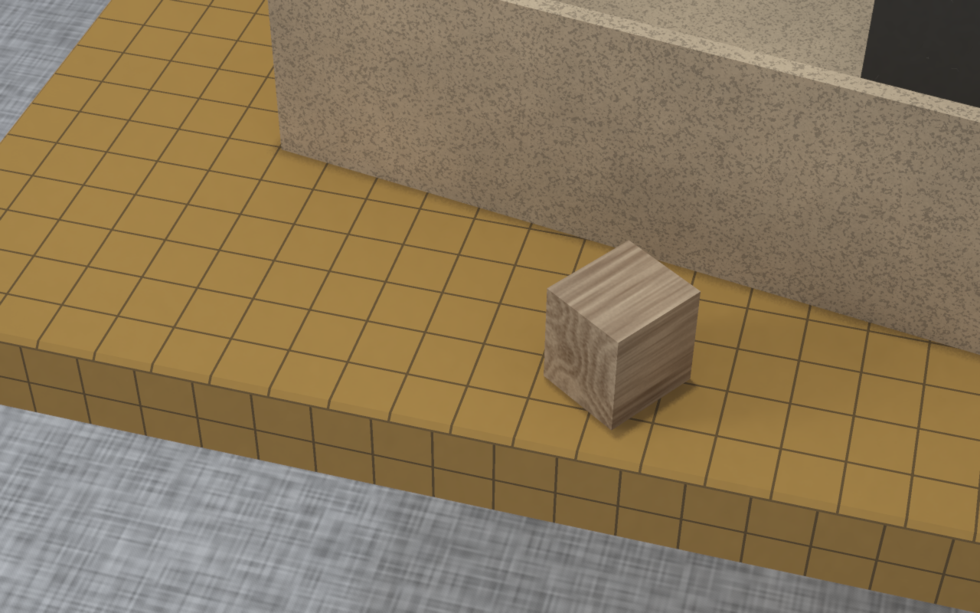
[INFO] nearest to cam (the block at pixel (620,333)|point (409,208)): The block at pixel (620,333).
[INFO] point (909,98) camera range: 44.9 cm.
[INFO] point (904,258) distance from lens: 47.8 cm.
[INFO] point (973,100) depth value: 55.9 cm.
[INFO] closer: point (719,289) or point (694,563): Point (719,289).
